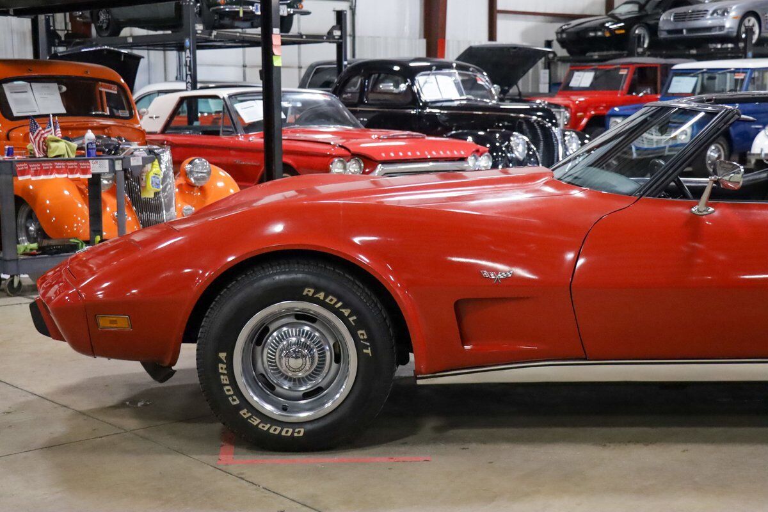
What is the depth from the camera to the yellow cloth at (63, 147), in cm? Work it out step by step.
Opposite edges: (45, 146), (77, 146)
Physical size across the line of sight ≈ 20.5 cm
Size in the image = 77 − 45 = 32 px
Focal length ≈ 910 px
Depth = focal length × physical size / size in the image = 910 × 20.5 / 32 = 583.0 cm
